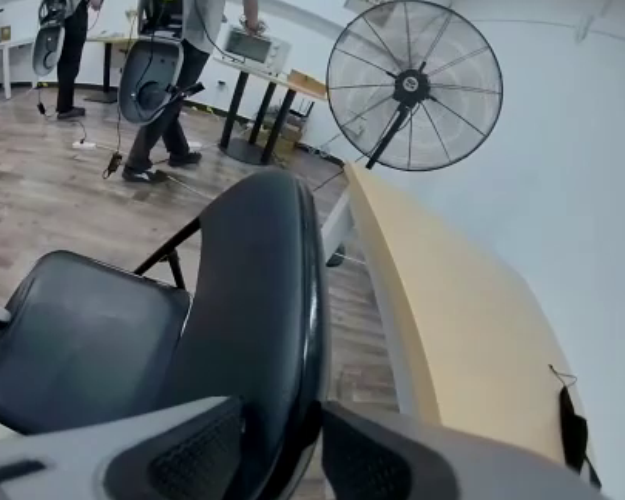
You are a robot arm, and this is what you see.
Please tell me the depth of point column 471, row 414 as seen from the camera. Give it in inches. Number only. 7.2
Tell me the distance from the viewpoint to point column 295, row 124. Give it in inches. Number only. 104.5
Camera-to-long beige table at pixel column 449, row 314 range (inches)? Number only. 11.5
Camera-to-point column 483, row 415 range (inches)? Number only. 7.5
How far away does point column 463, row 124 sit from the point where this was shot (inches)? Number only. 37.4
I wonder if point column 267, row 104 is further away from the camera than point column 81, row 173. yes
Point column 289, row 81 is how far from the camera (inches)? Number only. 66.5
